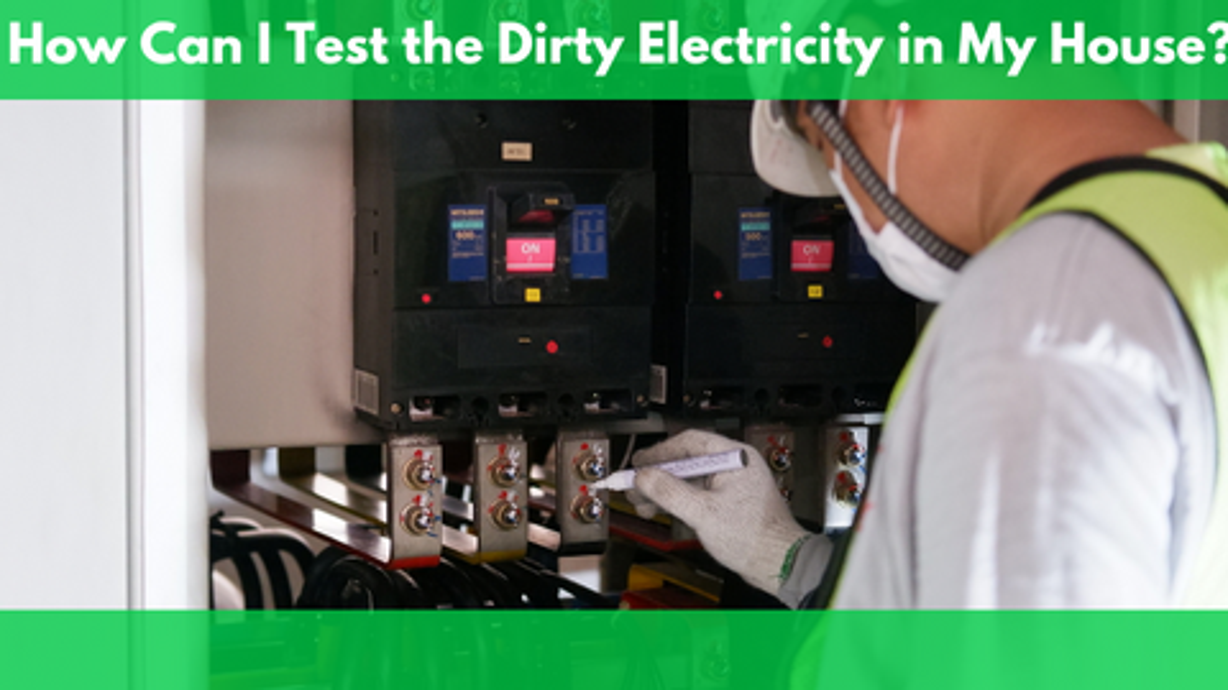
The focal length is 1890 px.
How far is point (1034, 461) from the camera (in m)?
0.887
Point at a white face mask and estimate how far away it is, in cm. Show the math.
Position in the image: (894, 238)
Edge pixels: (840, 103), (927, 300)
Span in the image = sqrt((927 - 840)^2 + (300 - 103)^2) = 215 px
Actual span: about 12.3 cm
Depth = focal length * actual span / span in the image = 1890 * 12.3 / 215 = 108.1 cm
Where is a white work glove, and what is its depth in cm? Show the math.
Position in the image: (725, 507)
Edge pixels: (640, 451), (791, 560)
Span in the image = sqrt((791 - 640)^2 + (560 - 451)^2) = 186 px
Actual span: about 14.6 cm
Depth = focal length * actual span / span in the image = 1890 * 14.6 / 186 = 148.4 cm
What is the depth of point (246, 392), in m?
1.498
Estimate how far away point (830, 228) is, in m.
1.540
